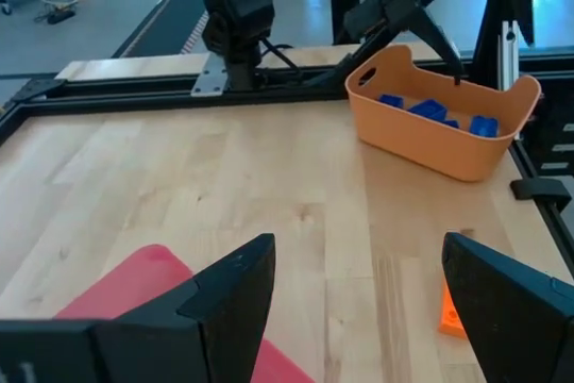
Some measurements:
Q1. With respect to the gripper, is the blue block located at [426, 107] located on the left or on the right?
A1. Right, that's it.

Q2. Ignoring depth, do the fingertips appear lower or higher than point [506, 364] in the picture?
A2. In the picture, the fingertips appear higher than point [506, 364].

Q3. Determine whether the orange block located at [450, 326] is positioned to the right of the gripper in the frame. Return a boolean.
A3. true

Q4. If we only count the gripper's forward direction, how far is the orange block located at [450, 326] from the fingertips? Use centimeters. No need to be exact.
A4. Roughly 13 centimeters.

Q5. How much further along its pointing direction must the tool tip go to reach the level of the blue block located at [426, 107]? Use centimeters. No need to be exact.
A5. About 38 centimeters, forward only.

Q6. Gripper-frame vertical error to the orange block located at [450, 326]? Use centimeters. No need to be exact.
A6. Move 14 centimeters down.

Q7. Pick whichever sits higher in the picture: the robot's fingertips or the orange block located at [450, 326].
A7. In the picture, the robot's fingertips appear higher than the orange block located at [450, 326].

